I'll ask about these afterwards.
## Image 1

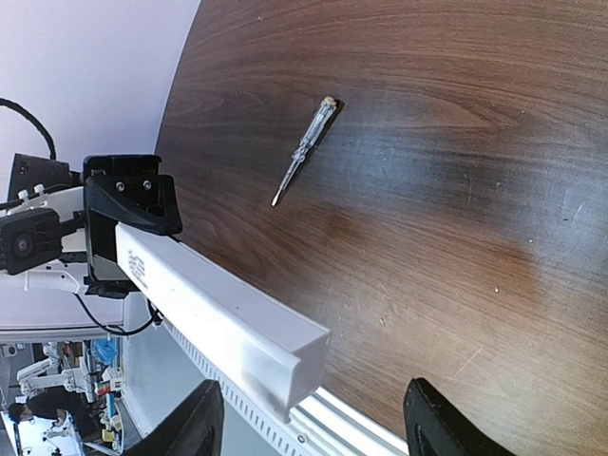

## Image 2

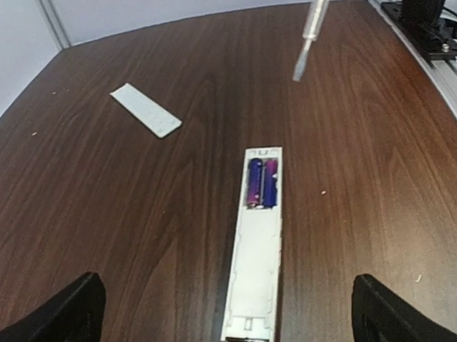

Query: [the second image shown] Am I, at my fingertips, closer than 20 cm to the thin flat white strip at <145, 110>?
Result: No
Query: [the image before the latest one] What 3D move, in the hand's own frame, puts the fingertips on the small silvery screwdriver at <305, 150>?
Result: Left by 0.5 cm / up by 2.8 cm / forward by 26.4 cm
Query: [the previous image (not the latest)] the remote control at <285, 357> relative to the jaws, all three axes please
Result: Left by 0.9 cm / up by 1.5 cm / forward by 0.4 cm
